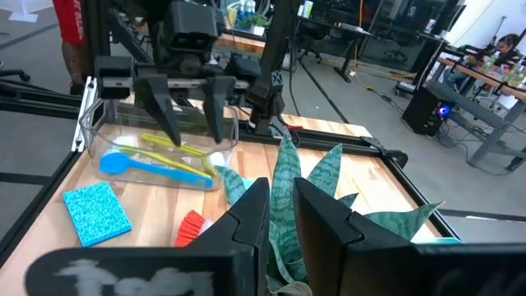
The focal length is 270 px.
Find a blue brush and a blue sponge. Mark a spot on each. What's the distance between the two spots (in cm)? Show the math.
Blue brush: at (116, 161), depth ≈ 44.2 cm
Blue sponge: at (101, 221), depth ≈ 38.1 cm
Difference in the image plane ≈ 8.4 cm
Depth difference = 44.2 - 38.1 = 6.1 cm
Total distance = √(difference in the image plane² + depth difference²) = √(8.4² + 6.1²) = 10.4 cm
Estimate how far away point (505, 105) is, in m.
2.989
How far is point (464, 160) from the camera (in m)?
2.969
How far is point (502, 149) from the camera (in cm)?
285.4
